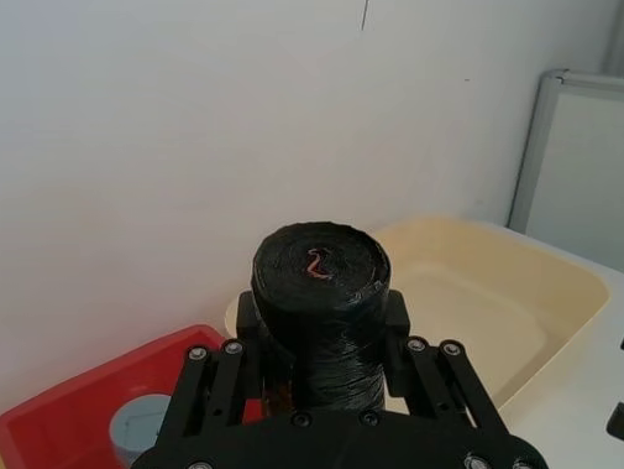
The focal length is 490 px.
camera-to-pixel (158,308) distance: 478 millimeters
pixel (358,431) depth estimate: 115 millimeters
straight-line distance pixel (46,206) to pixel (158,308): 150 millimeters
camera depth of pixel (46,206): 375 millimeters
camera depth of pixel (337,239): 169 millimeters
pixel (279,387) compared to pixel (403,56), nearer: pixel (279,387)
